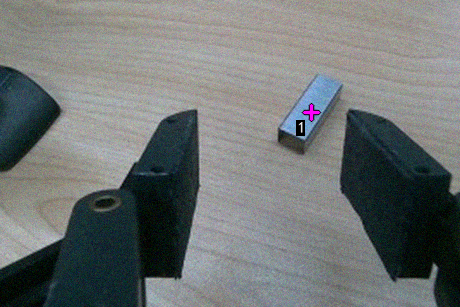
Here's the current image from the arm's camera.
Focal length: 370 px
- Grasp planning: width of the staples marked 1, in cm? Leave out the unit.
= 1.4
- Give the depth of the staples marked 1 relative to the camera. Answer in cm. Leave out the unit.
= 15.5
